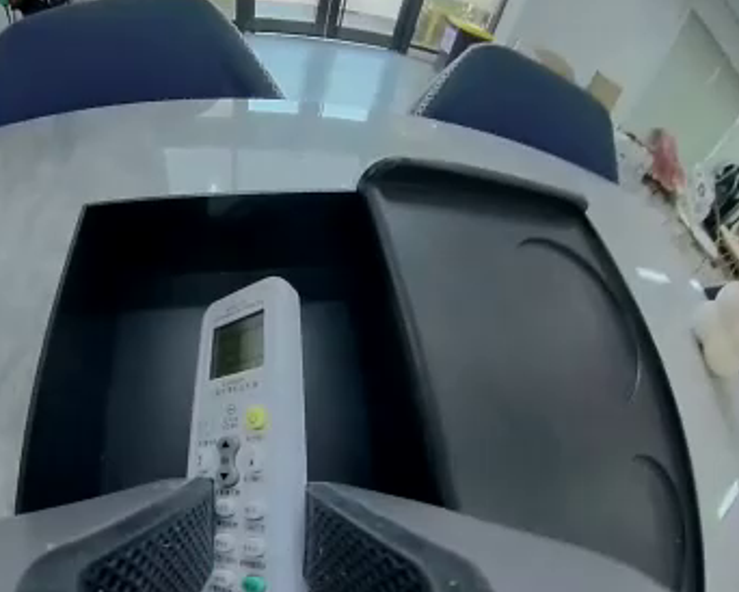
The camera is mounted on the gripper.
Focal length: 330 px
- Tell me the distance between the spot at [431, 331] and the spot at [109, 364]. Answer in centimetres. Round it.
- around 15 cm
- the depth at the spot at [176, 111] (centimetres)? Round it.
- around 26 cm
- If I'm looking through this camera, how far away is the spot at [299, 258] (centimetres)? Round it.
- around 17 cm
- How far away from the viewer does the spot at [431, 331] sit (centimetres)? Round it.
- around 12 cm
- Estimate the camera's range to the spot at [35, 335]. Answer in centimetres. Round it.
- around 11 cm
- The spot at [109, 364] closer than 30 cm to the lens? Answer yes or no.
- yes
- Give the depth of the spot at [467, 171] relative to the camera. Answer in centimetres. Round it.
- around 15 cm
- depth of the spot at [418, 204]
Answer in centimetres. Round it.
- around 15 cm
